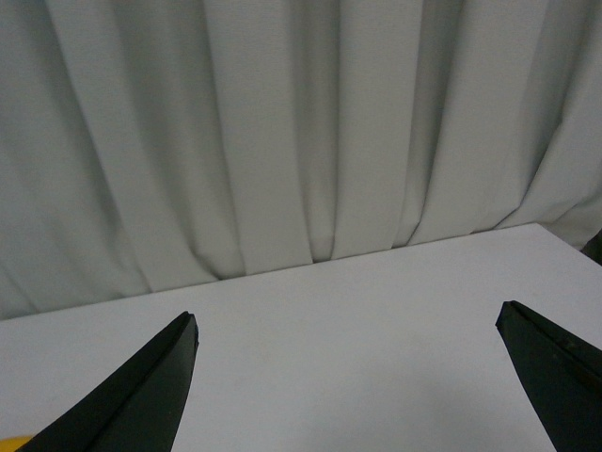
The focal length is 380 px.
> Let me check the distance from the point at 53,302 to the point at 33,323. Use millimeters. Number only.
32
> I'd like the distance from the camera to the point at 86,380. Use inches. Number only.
15.6
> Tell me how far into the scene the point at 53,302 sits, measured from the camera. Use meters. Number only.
0.486
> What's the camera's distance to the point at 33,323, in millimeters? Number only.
475
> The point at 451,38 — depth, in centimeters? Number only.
38.5
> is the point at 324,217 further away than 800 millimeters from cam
No
